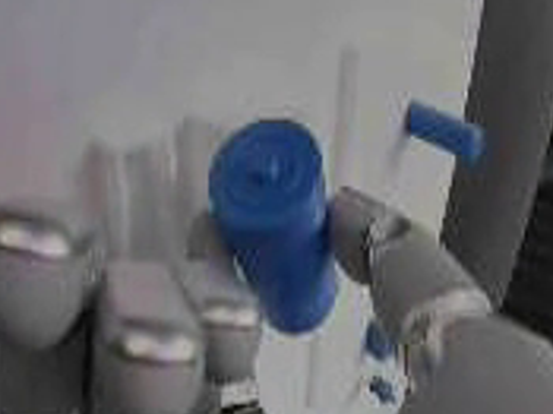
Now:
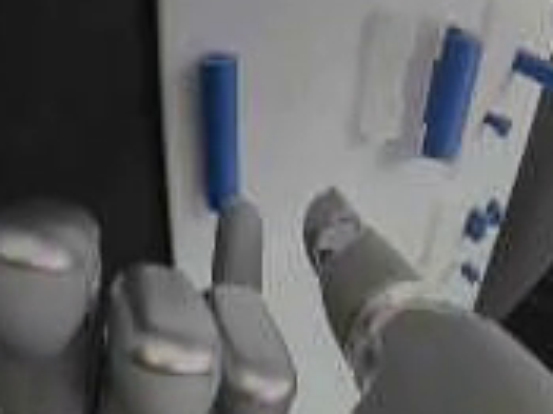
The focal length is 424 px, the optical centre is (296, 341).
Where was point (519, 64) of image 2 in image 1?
[420, 128]
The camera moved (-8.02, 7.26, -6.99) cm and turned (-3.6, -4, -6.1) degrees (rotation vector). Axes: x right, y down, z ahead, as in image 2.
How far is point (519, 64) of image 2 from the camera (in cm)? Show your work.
In image 1: (420, 128)
Lens distortion: too large to triangulate
Depth by eye ≈ 26.7 cm
